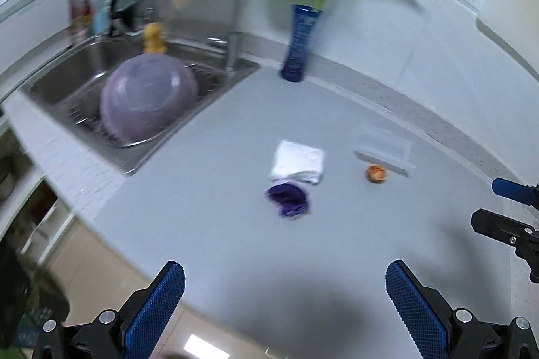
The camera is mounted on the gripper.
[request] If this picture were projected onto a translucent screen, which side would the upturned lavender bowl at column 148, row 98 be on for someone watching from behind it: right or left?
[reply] right
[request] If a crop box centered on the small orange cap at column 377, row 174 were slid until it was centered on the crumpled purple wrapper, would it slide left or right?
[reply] left
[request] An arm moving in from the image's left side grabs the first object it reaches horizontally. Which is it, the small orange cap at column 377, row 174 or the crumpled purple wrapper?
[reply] the crumpled purple wrapper
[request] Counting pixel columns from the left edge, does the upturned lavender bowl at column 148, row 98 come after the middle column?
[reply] no
